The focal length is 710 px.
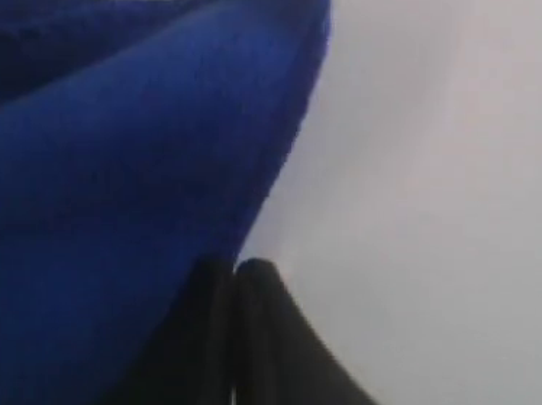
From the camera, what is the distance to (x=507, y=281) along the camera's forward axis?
140 millimetres

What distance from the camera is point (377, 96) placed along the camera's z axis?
0.475 ft

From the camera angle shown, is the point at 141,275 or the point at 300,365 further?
the point at 141,275

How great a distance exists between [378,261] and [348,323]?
13 millimetres

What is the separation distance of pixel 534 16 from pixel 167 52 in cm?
7.4

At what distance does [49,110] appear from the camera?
0.454ft

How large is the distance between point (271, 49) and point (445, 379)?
2.79 inches

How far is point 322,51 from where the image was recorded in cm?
14.5

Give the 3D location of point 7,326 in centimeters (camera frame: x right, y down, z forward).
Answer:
(-5.1, 2.4, 14.1)

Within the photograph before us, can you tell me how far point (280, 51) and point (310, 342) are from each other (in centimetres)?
6.9

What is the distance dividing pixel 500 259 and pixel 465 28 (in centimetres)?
4.6

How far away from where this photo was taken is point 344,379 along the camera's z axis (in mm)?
85

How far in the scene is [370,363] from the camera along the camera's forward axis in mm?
141

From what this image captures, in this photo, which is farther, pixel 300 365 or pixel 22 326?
pixel 22 326

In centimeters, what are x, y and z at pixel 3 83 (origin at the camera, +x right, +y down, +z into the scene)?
(-5.6, -2.5, 14.6)

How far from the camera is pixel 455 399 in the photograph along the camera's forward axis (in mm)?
139

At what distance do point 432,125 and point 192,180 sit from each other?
0.161 ft

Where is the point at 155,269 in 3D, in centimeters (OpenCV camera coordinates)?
(-2.3, 1.3, 14.2)

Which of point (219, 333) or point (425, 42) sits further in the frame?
point (425, 42)

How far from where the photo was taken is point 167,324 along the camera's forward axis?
94 mm

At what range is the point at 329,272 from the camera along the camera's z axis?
142mm
